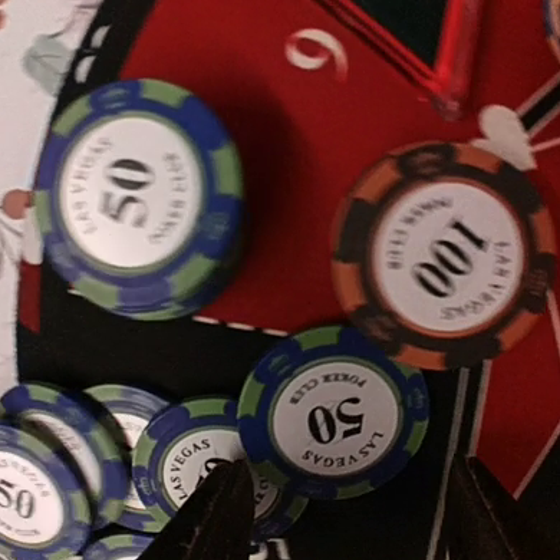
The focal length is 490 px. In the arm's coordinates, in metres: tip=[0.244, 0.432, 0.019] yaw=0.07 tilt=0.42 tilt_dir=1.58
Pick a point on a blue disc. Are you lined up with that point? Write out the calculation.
Blue disc: pixel (333, 415)
Spot straight below the gripper: (347, 482)
Gap right in the image ≈ -0.003 m
Gap up in the image ≈ 0.016 m
Image right, in the arm's axes = (cos(yaw), sin(yaw)) = (cos(0.07), sin(0.07)) = (0.998, 0.070)
Image up, in the arm's axes = (-sin(yaw), cos(yaw)) = (-0.070, 0.998)
Move = gap right * image right + gap up * image up = -0.003 * (0.998, 0.070) + 0.016 * (-0.070, 0.998) = (-0.004, 0.016) m
Goal = tip + move = (0.244, 0.432) + (-0.004, 0.016) = (0.240, 0.448) m
Length of the move = sqrt((-0.004)^2 + 0.016^2) = 0.016 m
Lined up (within 0.02 m)? 0.016 < 0.02, so yes
